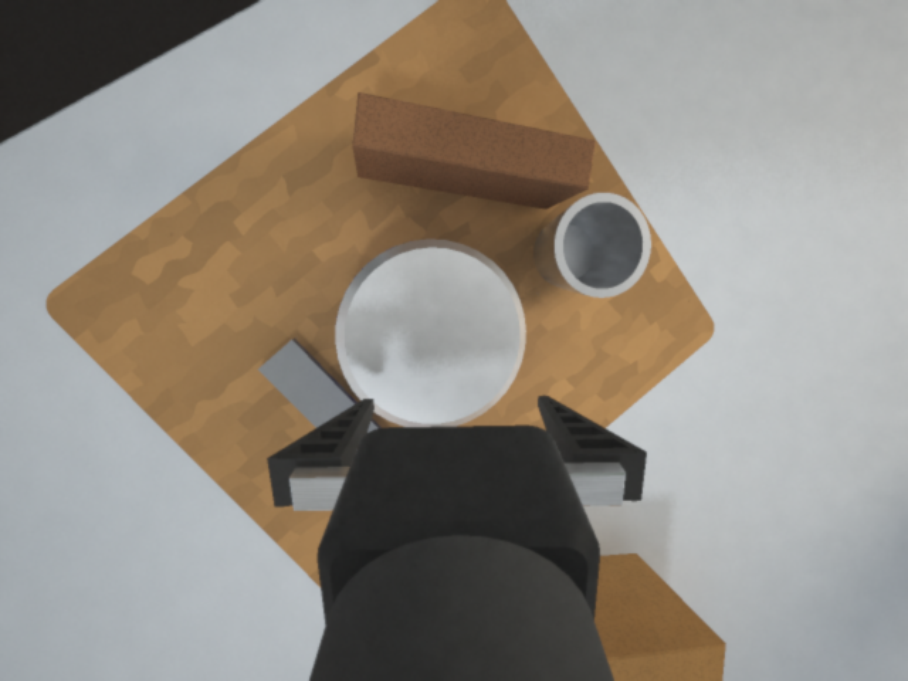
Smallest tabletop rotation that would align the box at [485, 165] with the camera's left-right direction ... 7°
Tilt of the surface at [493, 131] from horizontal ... 0°
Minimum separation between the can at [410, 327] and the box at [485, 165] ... 0.027m
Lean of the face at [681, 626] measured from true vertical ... 0°
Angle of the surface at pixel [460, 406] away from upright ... 90°
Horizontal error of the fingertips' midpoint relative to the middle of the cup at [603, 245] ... 0.093m
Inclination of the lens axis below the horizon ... 79°
